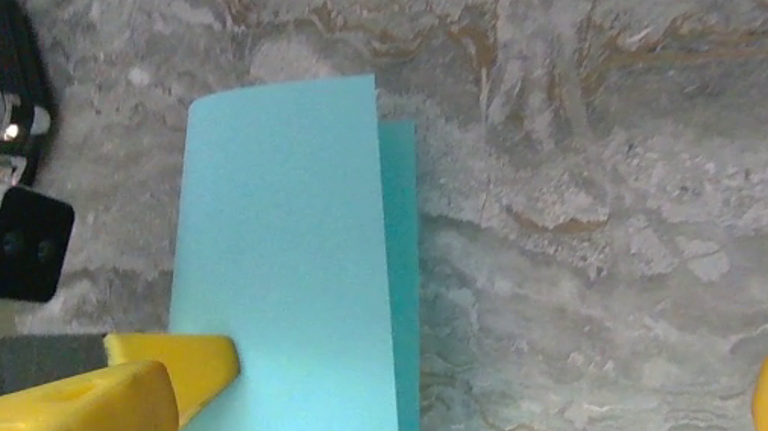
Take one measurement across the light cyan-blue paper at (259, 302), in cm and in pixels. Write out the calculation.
Actual size ≈ 9.3 cm
Endpoints: (172, 302), (416, 302)
Size in the image = 416 - 172 = 244 px
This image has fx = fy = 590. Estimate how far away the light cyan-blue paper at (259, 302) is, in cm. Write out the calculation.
Depth = focal length × actual size / size in the image = 590 × 9.3 / 244 = 22.5 cm
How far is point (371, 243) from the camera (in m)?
0.20
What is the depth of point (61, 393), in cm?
8.0
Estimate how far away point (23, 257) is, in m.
0.23
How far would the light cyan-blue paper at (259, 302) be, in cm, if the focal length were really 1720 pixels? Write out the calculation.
Depth = focal length × actual size / size in the image = 1720 × 9.3 / 244 = 65.6 cm
